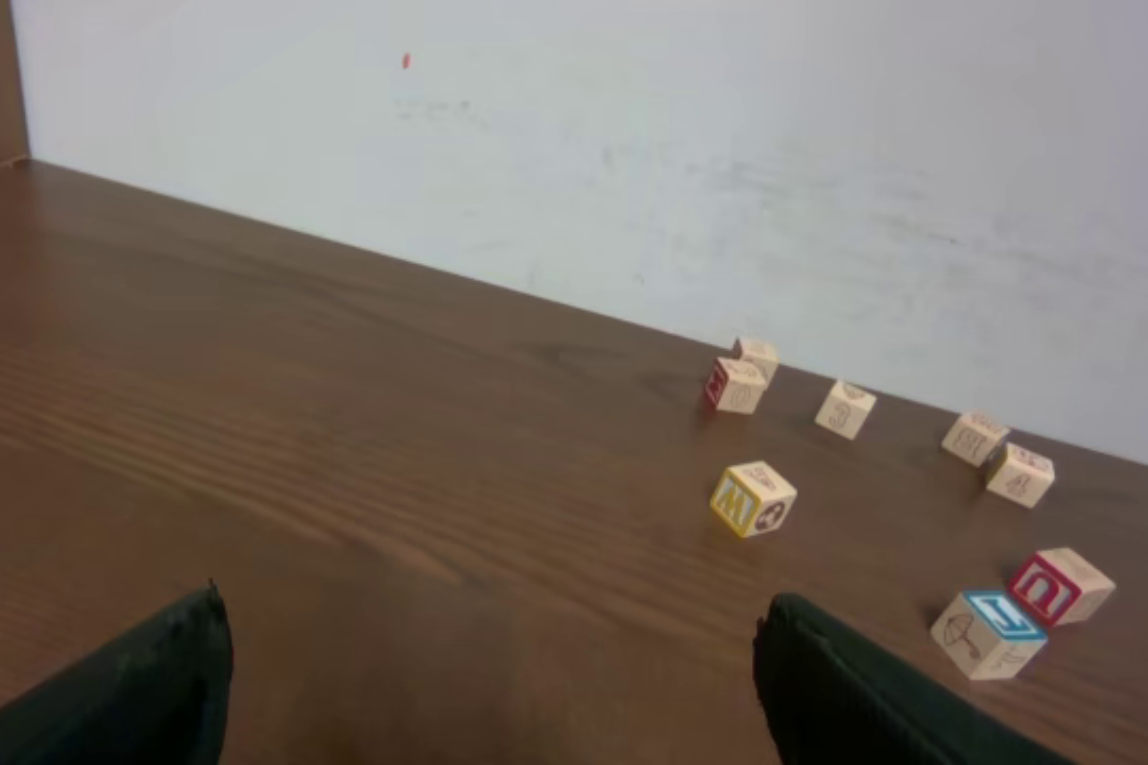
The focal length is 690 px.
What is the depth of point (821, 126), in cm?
51.6
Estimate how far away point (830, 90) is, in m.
0.504
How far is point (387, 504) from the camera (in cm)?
36.1
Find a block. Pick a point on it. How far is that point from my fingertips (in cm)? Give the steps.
Where the fingertips would meet: at (489, 628), depth ~ 9.5 cm
Block: at (985, 630), depth ~ 32.8 cm
Ahead = object depth - fingertip depth = 32.8 - 9.5 = 23.3 cm
Right of the fingertips ~ 23.6 cm
Down from the fingertips ~ 8.4 cm
Distance = sqrt(ahead**2 + right**2 + down**2) = sqrt(23.3**2 + 23.6**2 + 8.4**2) = 34.2 cm
